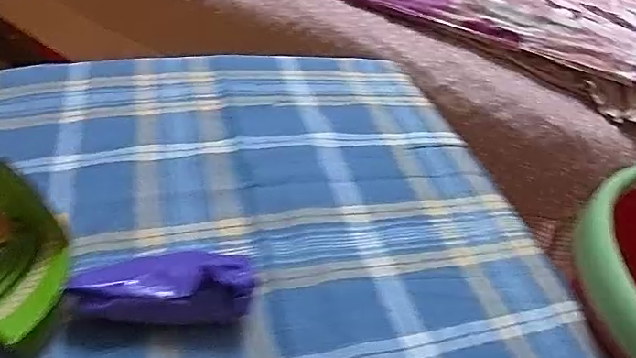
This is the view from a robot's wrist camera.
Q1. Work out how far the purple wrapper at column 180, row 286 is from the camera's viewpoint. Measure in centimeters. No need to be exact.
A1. 21

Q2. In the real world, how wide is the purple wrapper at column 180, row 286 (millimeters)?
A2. 28

